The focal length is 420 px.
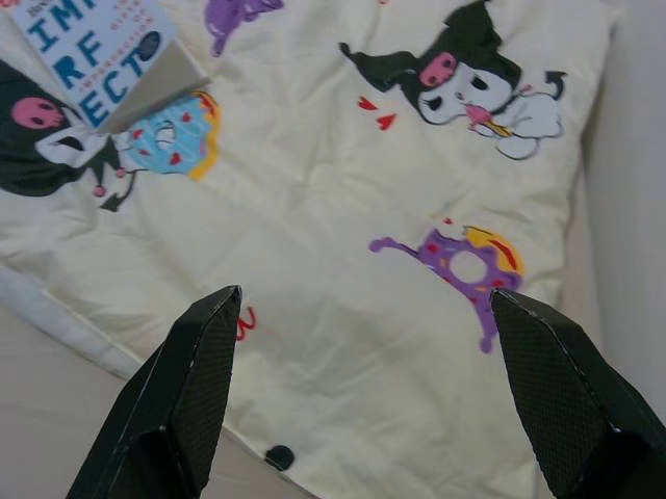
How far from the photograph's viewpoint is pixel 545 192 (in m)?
0.390

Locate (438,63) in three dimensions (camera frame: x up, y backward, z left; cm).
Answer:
(20.6, -47.1, -11.8)

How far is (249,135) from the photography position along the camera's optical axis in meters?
0.428

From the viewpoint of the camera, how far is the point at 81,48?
453 mm

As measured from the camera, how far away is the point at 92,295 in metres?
0.345

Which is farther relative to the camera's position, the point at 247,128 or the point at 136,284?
the point at 247,128

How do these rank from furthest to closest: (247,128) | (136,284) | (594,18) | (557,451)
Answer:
(594,18) > (247,128) > (136,284) > (557,451)

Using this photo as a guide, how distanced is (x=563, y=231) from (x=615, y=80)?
0.256 metres

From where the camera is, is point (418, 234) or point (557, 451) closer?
point (557, 451)

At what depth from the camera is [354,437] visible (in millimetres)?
310

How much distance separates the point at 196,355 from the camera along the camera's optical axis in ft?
0.258

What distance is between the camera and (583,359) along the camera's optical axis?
0.255 ft

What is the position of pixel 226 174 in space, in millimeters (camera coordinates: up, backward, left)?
(70, -404, 102)

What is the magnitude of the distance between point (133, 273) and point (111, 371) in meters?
0.082

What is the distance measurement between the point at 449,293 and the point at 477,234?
6.6 cm

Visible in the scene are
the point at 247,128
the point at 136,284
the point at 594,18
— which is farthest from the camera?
the point at 594,18

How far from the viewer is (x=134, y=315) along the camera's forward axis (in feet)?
1.104

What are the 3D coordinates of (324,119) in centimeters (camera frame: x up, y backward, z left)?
(13.5, -44.2, 0.9)

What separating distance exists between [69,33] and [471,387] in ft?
1.759

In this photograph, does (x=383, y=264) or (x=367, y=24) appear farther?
(x=367, y=24)

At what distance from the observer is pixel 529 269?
358mm

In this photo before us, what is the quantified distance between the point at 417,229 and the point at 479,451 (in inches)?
7.09

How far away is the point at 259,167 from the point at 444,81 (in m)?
0.225
